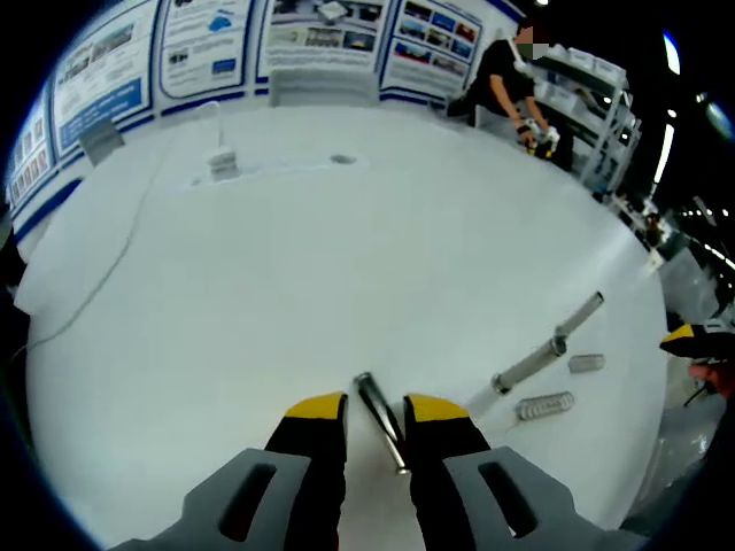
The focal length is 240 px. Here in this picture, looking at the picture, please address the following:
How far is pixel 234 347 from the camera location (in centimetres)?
12.6

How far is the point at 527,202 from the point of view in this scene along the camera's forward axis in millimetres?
374

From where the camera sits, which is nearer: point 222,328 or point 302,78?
point 222,328

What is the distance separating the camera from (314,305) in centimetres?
15.6

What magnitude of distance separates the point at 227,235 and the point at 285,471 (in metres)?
0.19

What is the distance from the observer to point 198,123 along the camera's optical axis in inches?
18.83

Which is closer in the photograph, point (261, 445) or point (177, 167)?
point (261, 445)

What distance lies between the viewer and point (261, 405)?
0.11 meters

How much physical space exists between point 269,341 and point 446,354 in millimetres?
111

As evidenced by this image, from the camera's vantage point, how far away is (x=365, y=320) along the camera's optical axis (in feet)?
0.51

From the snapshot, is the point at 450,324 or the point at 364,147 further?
the point at 364,147

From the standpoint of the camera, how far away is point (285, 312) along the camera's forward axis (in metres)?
0.15

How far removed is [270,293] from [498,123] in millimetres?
1479

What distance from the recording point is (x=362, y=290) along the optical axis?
0.17m

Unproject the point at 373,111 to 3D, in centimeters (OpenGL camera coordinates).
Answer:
(0.8, 58.4, -69.7)

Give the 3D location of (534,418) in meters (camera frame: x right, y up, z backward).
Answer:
(0.111, -0.094, -0.119)

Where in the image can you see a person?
(505, 75)

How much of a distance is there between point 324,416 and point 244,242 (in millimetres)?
157
